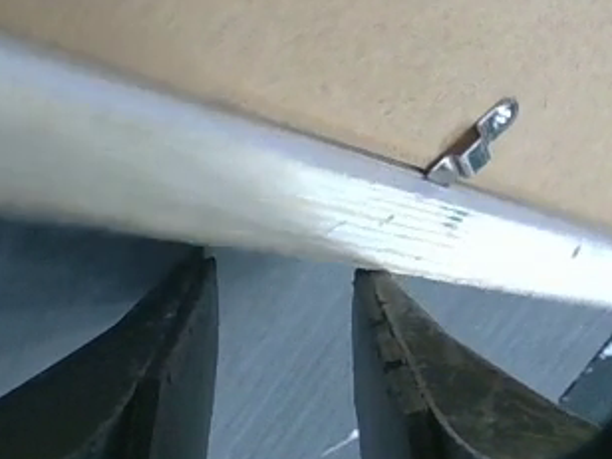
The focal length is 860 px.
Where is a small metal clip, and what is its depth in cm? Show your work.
Position in the image: (471, 144)
Endpoints: (437, 183), (517, 109)
Apparent size = sqrt((517 - 437)^2 + (183 - 109)^2) = 109 px
Actual size: about 2.2 cm
Depth = focal length * actual size / apparent size = 860 * 2.2 / 109 = 17.4 cm
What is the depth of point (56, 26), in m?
0.11
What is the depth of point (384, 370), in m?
0.10
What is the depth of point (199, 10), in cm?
11.6
